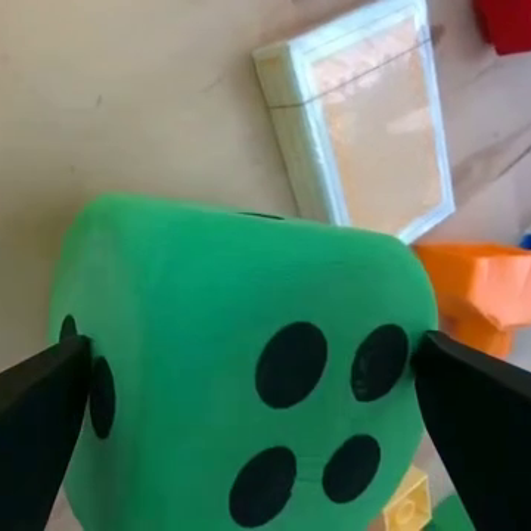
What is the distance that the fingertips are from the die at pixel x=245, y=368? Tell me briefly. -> About 2.7 centimetres from the die at pixel x=245, y=368.
